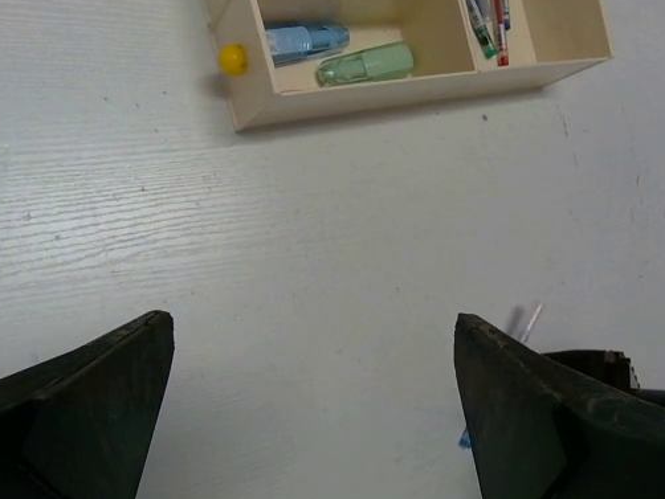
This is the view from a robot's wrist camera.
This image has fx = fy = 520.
**Question:** Between pixel (383, 185) and pixel (661, 152), which is further from where the shot was taken?
**Answer:** Pixel (661, 152)

**Question:** If you stretched a string from pixel (82, 310) straight to pixel (374, 225), how long would it be, in centimeters?
**Answer:** 21.7 cm

**Question:** Quick one: depth of pixel (374, 225), in centimeters?
**Answer:** 41.3 cm

**Question:** Camera-wise, pixel (82, 310) or pixel (292, 229), which is closer?
**Answer:** Pixel (82, 310)

